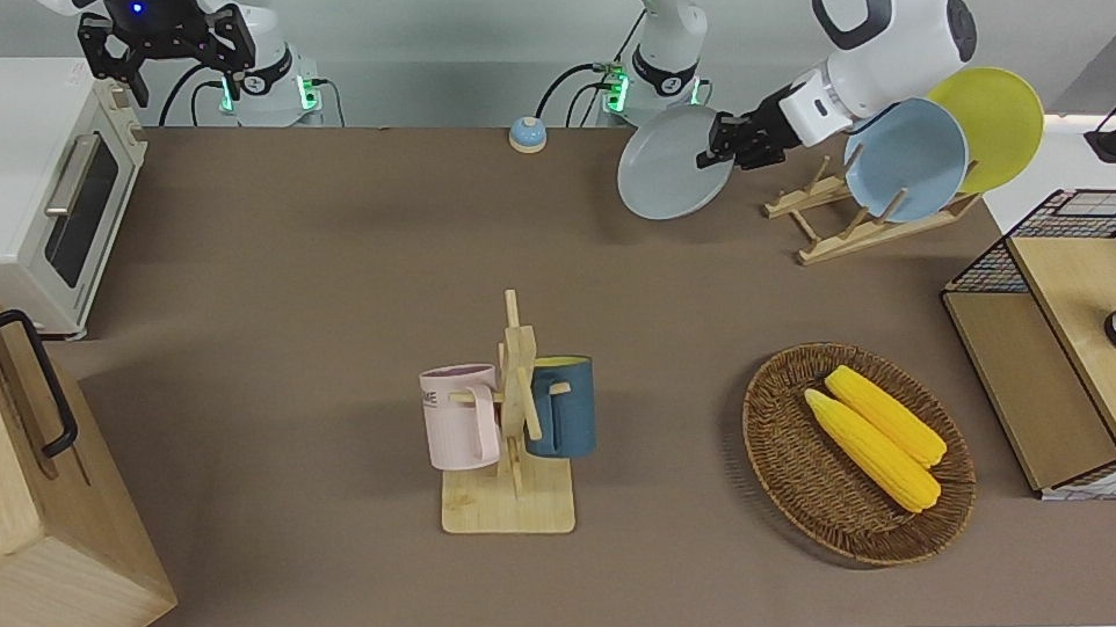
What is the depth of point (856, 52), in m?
0.804
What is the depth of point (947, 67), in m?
0.761
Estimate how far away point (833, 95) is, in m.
0.829
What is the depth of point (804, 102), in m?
0.830
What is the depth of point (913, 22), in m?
0.757
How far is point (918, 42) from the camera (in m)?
0.753
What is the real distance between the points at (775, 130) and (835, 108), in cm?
7.9
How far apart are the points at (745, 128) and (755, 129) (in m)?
0.013
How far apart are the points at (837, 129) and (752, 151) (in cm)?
13.1
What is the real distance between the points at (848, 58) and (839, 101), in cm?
4.9
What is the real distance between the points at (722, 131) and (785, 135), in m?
0.078
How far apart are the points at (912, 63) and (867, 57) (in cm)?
4.6
